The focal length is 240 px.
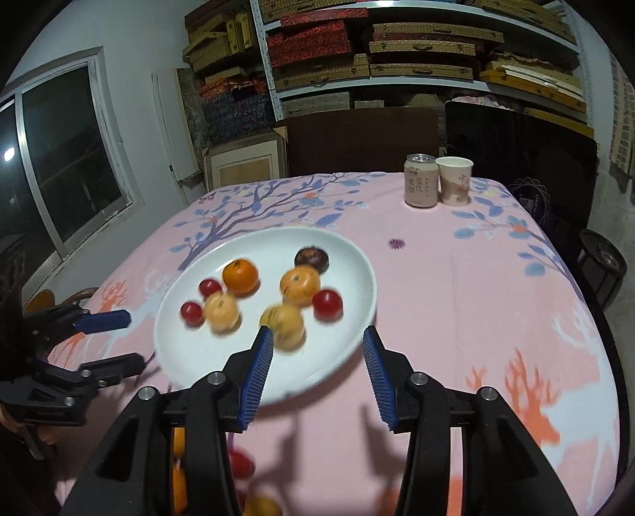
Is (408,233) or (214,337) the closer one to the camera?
(214,337)

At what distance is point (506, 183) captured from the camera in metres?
0.897

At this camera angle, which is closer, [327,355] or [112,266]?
[327,355]

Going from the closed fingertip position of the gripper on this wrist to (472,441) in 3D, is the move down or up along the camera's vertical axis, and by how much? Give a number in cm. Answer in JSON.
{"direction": "down", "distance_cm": 1.8}

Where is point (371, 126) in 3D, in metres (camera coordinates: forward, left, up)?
(1.082, -0.266, 0.743)

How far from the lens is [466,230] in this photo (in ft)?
1.089

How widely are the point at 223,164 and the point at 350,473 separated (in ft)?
5.422

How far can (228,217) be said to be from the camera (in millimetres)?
503

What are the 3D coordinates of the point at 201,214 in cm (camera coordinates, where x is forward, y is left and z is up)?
(56.3, 30.2, 14.3)

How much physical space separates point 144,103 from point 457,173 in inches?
65.58

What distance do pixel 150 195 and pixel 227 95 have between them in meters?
0.829

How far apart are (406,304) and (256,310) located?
16.8 centimetres

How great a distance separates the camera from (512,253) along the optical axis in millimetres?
266

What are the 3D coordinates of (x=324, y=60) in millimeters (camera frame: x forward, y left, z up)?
(909, -23, 1083)

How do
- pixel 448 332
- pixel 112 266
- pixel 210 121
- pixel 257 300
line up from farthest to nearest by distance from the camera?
pixel 210 121 > pixel 112 266 > pixel 257 300 > pixel 448 332

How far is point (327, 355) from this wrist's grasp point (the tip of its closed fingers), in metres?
0.086

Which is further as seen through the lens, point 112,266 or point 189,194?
point 189,194

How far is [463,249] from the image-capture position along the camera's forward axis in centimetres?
30.1

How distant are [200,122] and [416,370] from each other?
1.896 m

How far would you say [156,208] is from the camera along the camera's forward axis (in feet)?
4.089

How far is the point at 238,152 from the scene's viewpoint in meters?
1.336

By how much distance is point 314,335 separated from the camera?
233mm

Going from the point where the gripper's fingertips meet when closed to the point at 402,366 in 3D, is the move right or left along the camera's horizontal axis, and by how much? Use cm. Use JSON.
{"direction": "right", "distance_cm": 3.1}

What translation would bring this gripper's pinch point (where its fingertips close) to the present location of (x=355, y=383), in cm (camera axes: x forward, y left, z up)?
(6.4, -2.9, -6.0)

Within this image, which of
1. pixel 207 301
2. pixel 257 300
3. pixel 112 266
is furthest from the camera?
pixel 112 266

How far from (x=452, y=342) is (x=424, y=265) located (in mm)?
119

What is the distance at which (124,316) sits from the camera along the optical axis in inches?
6.77
